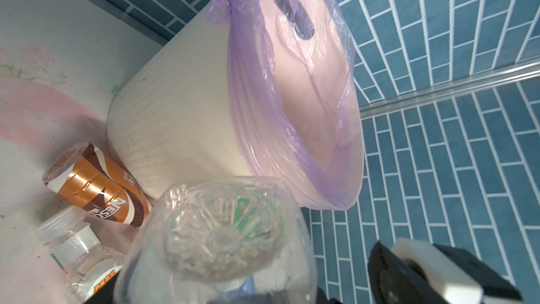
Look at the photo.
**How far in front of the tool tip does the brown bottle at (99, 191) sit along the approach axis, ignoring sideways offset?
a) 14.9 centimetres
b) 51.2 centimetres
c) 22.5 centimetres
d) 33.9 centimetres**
a

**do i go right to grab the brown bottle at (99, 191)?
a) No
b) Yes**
a

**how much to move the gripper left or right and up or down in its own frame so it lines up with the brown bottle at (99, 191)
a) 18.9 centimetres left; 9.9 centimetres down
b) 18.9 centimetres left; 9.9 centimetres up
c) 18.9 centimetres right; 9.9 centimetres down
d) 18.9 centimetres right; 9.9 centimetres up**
a

